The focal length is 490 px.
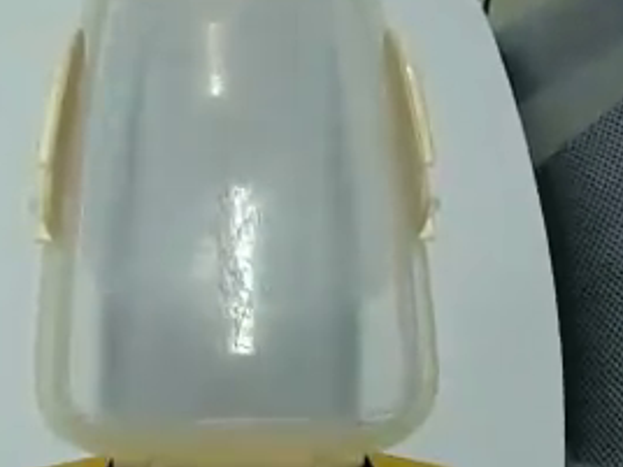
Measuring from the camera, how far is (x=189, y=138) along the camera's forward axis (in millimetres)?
190

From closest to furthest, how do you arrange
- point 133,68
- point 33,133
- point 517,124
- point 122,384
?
point 122,384, point 133,68, point 33,133, point 517,124

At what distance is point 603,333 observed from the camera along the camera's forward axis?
257 millimetres

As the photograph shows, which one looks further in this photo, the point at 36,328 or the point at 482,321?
the point at 482,321

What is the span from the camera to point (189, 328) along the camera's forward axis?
0.571ft

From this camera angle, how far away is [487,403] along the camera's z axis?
0.733 ft

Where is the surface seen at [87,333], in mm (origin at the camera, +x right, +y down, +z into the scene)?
(-83, 38, 168)

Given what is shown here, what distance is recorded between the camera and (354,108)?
0.204m

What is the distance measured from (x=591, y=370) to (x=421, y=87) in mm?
200

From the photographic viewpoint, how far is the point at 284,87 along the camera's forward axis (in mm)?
200

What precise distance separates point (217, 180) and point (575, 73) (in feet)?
0.798

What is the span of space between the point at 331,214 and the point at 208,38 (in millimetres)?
92

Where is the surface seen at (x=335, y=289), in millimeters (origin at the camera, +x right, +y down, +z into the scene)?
(9, 21, 187)

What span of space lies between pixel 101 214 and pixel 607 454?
298mm

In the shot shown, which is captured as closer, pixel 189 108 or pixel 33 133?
pixel 189 108

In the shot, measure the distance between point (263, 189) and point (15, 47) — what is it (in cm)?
18.1

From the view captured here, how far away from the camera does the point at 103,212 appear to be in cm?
17.9

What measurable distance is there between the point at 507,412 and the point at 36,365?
22.6cm

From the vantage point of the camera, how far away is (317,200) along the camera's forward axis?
7.63 inches

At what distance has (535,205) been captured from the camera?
0.266m

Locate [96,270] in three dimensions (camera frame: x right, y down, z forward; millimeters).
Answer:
(-81, 14, 174)

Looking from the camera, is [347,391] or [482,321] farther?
[482,321]

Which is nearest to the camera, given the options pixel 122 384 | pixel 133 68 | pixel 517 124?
pixel 122 384
